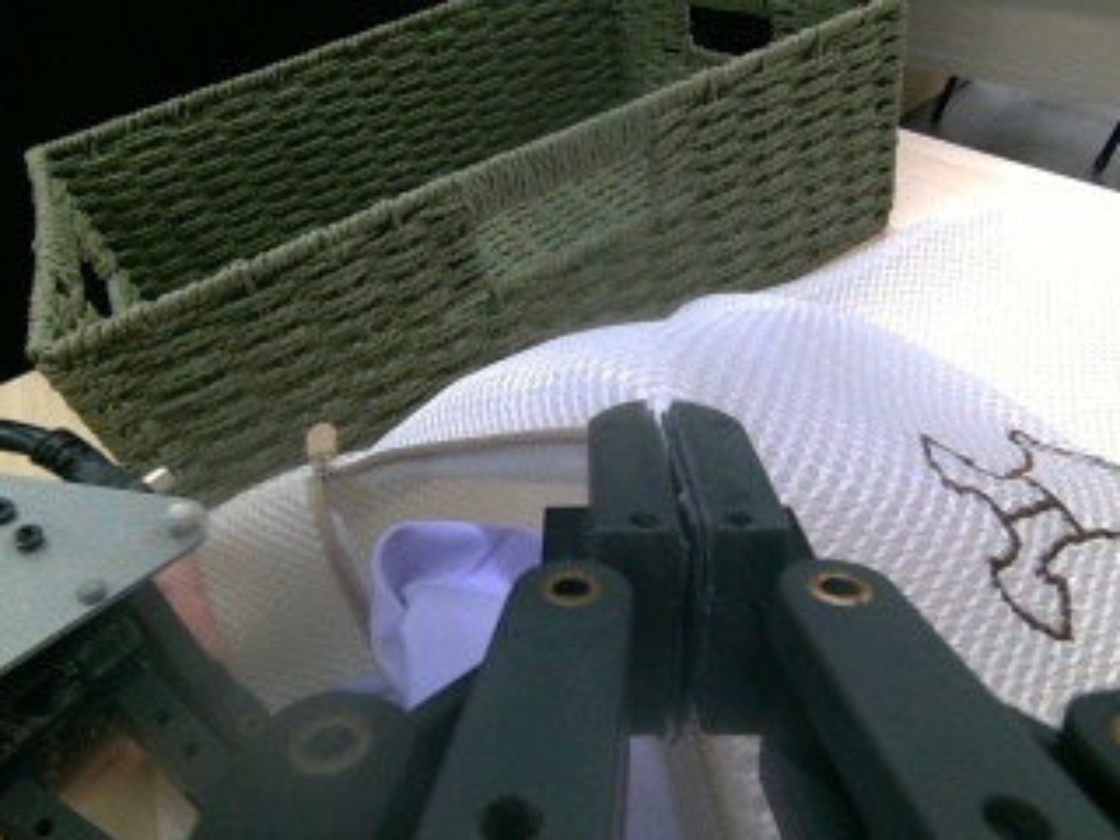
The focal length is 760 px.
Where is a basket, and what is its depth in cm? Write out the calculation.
Location: (505, 173)
Edges: (31, 357), (900, 53)
Span in the image = √((900 − 31)² + (357 − 53)²) = 921 px
Real span ≈ 37.2 cm
Distance from the camera = focal length × real span ÷ span in the image = 760 × 37.2 ÷ 921 = 30.7 cm
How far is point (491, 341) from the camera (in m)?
0.315
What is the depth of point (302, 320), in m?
0.270
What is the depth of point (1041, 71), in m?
1.315
